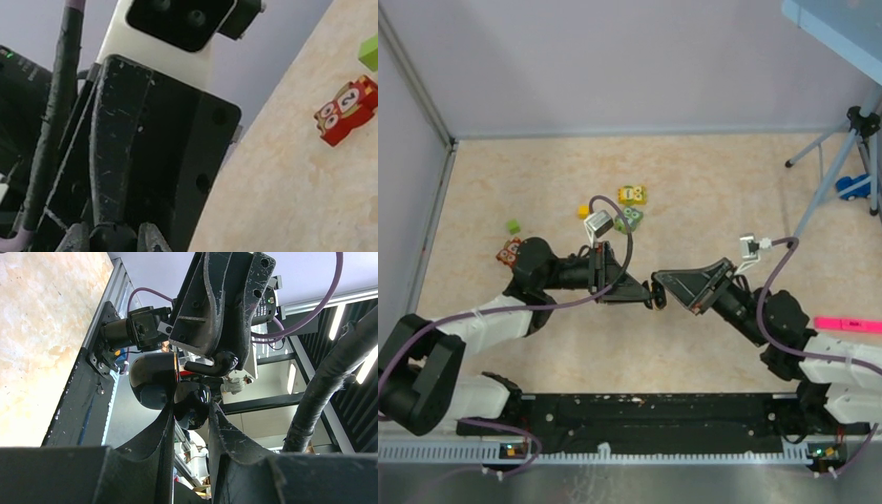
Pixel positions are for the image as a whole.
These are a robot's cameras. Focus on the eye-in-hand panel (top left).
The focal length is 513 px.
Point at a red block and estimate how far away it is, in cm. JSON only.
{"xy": [349, 109], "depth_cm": 51.8}
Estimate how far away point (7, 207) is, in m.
0.35
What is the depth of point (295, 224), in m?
0.52
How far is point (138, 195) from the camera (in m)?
0.22
